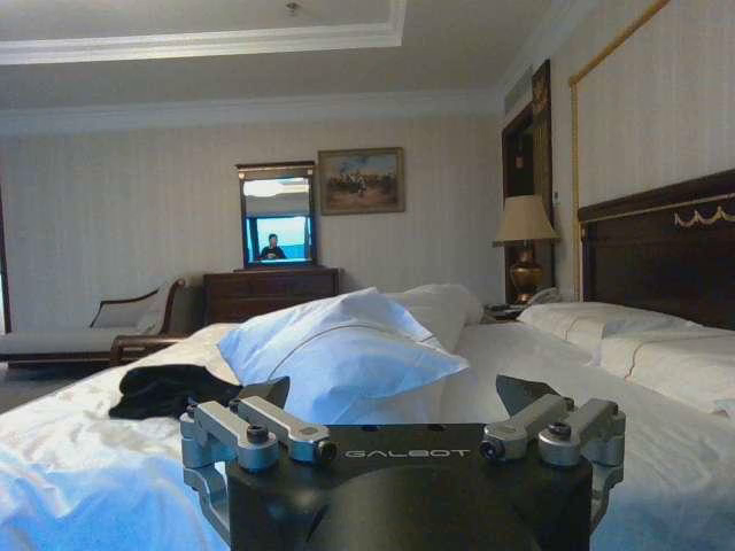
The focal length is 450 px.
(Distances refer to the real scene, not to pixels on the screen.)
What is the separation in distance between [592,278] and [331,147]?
2.688 m

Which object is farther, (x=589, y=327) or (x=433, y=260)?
(x=433, y=260)

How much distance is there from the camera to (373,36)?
321.9cm

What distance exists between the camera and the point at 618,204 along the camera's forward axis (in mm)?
2137

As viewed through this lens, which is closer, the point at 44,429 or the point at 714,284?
the point at 44,429

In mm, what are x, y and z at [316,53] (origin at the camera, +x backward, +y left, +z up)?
(-3339, 389, 1690)

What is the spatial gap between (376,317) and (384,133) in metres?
3.602

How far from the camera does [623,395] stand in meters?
1.138

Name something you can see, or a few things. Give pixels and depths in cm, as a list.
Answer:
- pillow (345,350): 78.7 cm
- T-shirt (162,390): 104.1 cm

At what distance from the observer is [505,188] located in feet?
13.568

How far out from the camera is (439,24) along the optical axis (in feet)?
9.853

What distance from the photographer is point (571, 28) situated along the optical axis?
2707 millimetres

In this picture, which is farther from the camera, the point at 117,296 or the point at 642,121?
the point at 117,296

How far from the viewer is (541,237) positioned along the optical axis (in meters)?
2.847

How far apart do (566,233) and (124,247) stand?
387.8 centimetres

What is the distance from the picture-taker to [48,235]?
431.6 cm

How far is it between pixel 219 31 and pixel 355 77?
114.1 centimetres

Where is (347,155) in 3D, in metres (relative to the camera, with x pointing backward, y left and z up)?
(-4.248, 0.202, 1.180)
